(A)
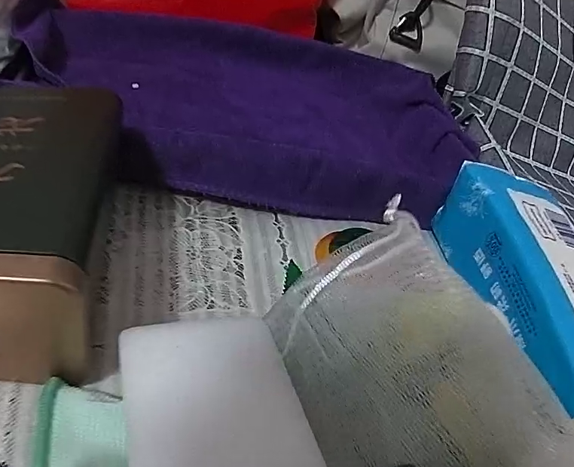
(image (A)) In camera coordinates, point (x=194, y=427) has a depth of 11 cm.
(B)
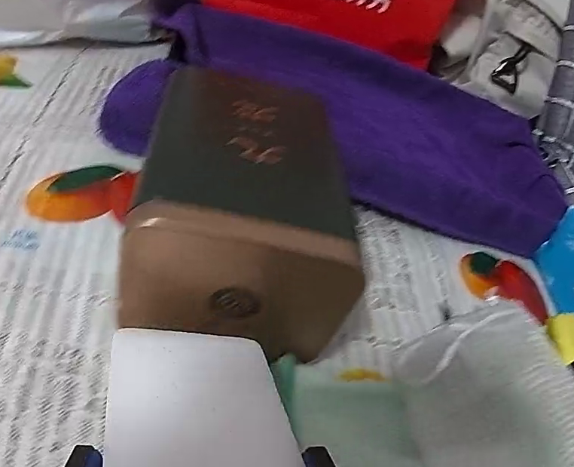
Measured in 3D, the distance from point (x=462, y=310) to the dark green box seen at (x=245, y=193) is 16 cm.
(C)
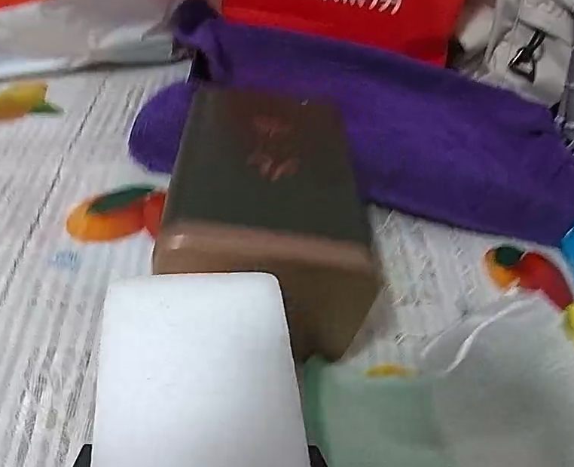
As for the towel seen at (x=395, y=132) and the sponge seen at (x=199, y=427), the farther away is the towel.
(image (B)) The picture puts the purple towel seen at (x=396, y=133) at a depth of 38 cm.
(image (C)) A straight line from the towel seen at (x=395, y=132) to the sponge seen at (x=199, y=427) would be 32 cm long.
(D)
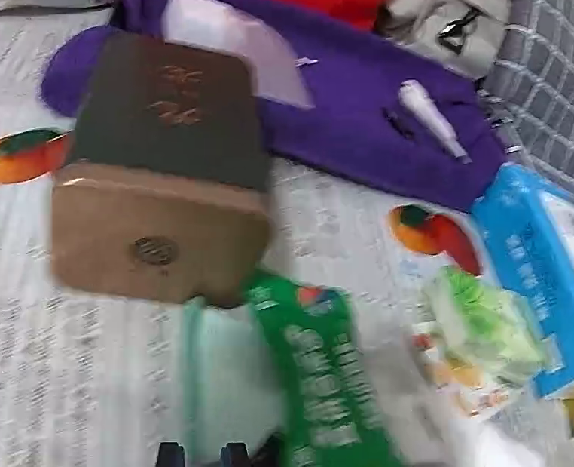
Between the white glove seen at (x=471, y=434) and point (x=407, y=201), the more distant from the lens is point (x=407, y=201).
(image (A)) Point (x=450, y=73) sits 43 cm from the camera.
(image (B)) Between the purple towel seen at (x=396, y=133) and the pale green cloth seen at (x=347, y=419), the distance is 27 cm.
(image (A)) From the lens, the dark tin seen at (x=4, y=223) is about 12 cm away.
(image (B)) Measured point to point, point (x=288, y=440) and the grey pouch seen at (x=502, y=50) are 49 cm apart.
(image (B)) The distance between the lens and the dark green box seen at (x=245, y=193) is 15 cm.
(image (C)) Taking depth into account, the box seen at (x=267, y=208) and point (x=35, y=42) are 29 cm apart.
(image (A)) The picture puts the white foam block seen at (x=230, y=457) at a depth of 11 cm.
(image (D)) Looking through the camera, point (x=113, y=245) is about 16 cm away.
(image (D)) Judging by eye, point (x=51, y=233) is 15 cm from the camera.
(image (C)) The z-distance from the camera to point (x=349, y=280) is 16 cm.
